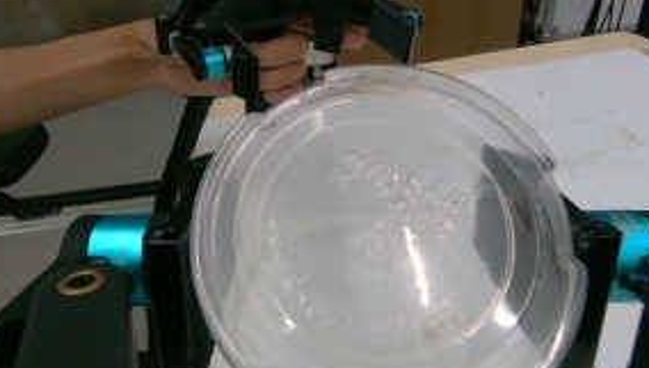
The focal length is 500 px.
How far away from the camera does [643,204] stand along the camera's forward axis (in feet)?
1.18

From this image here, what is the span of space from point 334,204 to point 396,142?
1.7 centimetres

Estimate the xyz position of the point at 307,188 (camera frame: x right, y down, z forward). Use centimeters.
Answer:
(-0.3, 0.1, 9.1)

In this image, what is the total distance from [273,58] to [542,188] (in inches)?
9.38

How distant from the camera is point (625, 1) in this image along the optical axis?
4.346ft

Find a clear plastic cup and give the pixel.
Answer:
(387,257)

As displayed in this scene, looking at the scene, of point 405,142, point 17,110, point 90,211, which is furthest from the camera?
point 90,211

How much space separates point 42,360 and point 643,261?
0.09 metres

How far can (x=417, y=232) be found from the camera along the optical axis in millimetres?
91

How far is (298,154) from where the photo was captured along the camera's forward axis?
92 millimetres

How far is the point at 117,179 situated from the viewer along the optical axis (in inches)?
56.40

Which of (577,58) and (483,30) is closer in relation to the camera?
(577,58)

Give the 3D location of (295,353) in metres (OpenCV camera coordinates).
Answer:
(-0.005, 0.028, 0.083)

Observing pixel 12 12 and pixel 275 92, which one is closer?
pixel 275 92

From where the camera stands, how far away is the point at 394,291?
0.287 ft

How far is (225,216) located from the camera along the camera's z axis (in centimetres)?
8.8

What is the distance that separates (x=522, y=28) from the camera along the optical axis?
81.18 inches
